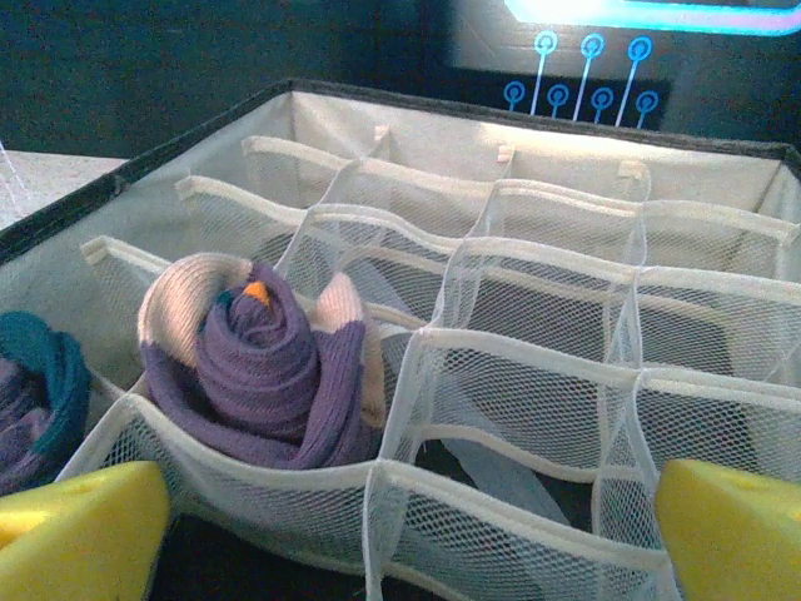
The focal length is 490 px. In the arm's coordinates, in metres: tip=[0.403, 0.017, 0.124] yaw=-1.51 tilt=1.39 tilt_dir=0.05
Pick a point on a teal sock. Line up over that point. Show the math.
Teal sock: at (35, 369)
Going straight down, the gripper lands at: (403, 552)
Gap right in the image ~ -0.108 m
Gap up in the image ~ 0.050 m
Image right, in the arm's axes = (cos(yaw), sin(yaw)) = (cos(-1.51), sin(-1.51)) = (0.061, -0.998)
Image up, in the arm's axes = (-sin(yaw), cos(yaw)) = (0.998, 0.061)
Move = gap right * image right + gap up * image up = -0.108 * (0.061, -0.998) + 0.050 * (0.998, 0.061) = (0.043, 0.111) m
Goal = tip + move = (0.403, 0.017) + (0.043, 0.111) = (0.446, 0.128) m
Length of the move = sqrt(0.043**2 + 0.111**2) = 0.119 m
Lined up before moving (within 0.02 m)? 0.119 >= 0.02, so no
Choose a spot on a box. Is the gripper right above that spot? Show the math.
Box: at (376, 113)
Going straight down, the gripper lands at: (403, 552)
Gap right in the image ~ -0.018 m
Gap up in the image ~ 0.268 m
Image right, in the arm's axes = (cos(yaw), sin(yaw)) = (cos(-1.51), sin(-1.51)) = (0.061, -0.998)
Image up, in the arm's axes = (-sin(yaw), cos(yaw)) = (0.998, 0.061)
Move = gap right * image right + gap up * image up = -0.018 * (0.061, -0.998) + 0.268 * (0.998, 0.061) = (0.266, 0.034) m
Goal = tip + move = (0.403, 0.017) + (0.266, 0.034) = (0.669, 0.051) m
Length of the move = sqrt(0.266**2 + 0.034**2) = 0.268 m
Lined up (within 0.02 m)? 0.268 >= 0.02, so no
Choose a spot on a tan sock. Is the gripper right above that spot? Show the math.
Tan sock: at (257, 363)
Going straight down, the gripper lands at: (403, 552)
Gap right in the image ~ -0.042 m
Gap up in the image ~ 0.050 m
Image right, in the arm's axes = (cos(yaw), sin(yaw)) = (cos(-1.51), sin(-1.51)) = (0.061, -0.998)
Image up, in the arm's axes = (-sin(yaw), cos(yaw)) = (0.998, 0.061)
Move = gap right * image right + gap up * image up = -0.042 * (0.061, -0.998) + 0.050 * (0.998, 0.061) = (0.047, 0.045) m
Goal = tip + move = (0.403, 0.017) + (0.047, 0.045) = (0.450, 0.062) m
Length of the move = sqrt(0.047**2 + 0.045**2) = 0.065 m
Lined up (within 0.02 m)? 0.065 >= 0.02, so no
